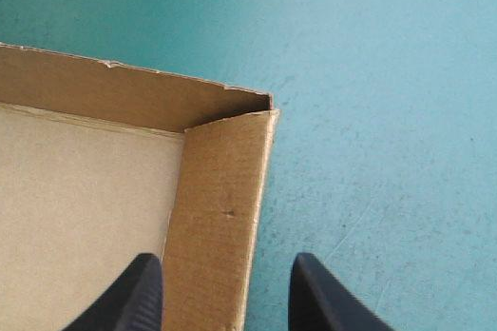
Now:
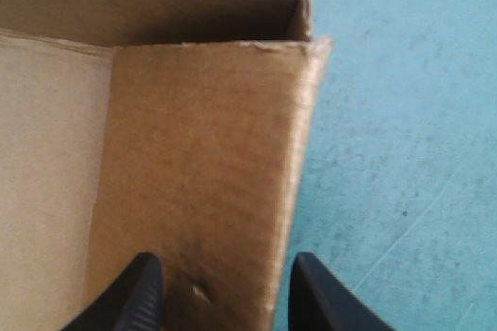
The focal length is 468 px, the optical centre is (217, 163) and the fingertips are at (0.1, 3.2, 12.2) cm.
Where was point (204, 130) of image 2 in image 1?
[224, 162]
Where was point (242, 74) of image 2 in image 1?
[244, 128]
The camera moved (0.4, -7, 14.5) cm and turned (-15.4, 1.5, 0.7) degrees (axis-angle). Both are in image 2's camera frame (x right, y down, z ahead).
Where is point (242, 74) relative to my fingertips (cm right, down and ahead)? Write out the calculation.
Match in image 1: (244, 128)
Lens distortion: small
Corrected for the turn = (244, 128) rotated by (15.4, -1.5, -0.7) degrees = (232, -5)
Parallax in y = -5 − 74 = -79 px
Pixels from centre = -5 − 163 = -168 px
Depth = (focal length × move down − pixels from centre × move ahead) ÷ parallax = (468 × (-7) − (-168) × 14.5) ÷ (-79) = (-3276 − (-2436)) ÷ (-79) = -840 ÷ (-79) = 10.6 cm
Right of the camera = (x − centre x) × depth ÷ focal length = (242 − 217) × 10.6 ÷ 468 = 0.6 cm
Down from the camera = (y − centre y) × depth ÷ focal length = (74 − 163) × 10.6 ÷ 468 = -2.0 cm
Offset = (right, down, depth) − fingertips = (0.6, -2.0, 10.6) − (0.1, 3.2, 12.2) = (0.5, -5.2, -1.6) cm
Is that point where the fingertips would close? no
